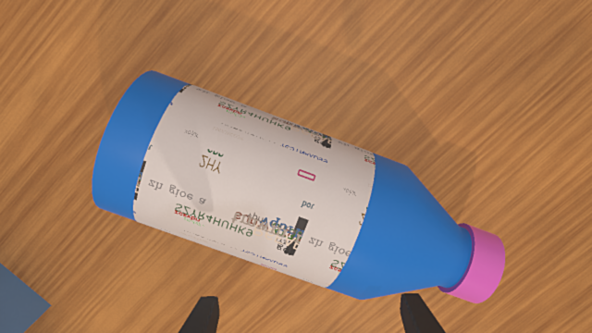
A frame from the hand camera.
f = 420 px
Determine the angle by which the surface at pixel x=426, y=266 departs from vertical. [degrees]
62°
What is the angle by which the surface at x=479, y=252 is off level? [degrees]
39°
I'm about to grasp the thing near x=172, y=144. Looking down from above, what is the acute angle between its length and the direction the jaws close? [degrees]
22°
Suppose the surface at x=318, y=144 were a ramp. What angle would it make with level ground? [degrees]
69°
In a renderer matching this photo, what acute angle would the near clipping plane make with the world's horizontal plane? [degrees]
15°
